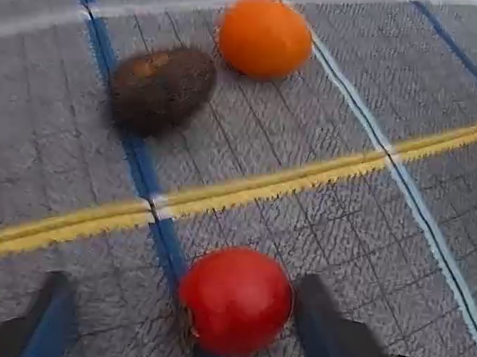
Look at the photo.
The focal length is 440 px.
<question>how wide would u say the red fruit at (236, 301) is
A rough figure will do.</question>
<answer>Around 3 centimetres, I'd say.</answer>
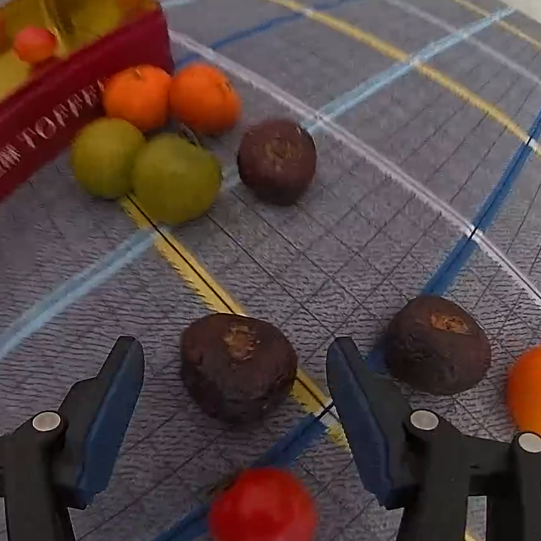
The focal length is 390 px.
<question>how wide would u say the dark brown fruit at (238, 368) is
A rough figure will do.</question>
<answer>Around 4 centimetres, I'd say.</answer>
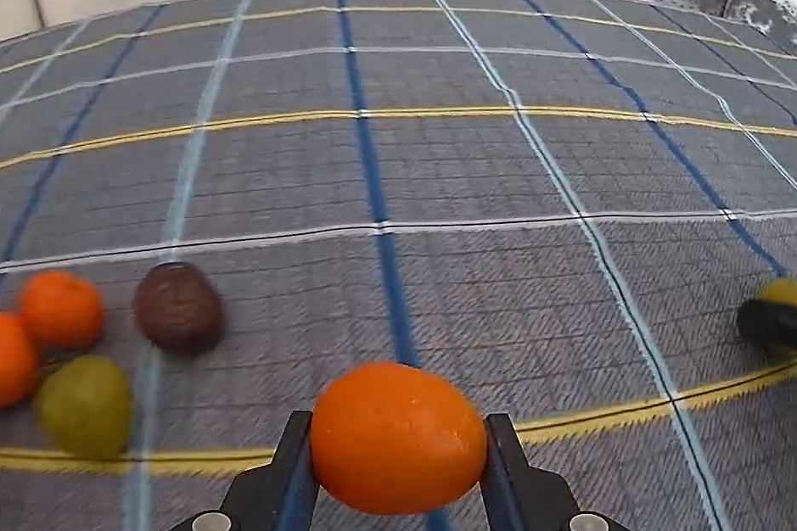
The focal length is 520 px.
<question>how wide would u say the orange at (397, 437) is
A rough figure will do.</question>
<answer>Around 4 centimetres, I'd say.</answer>
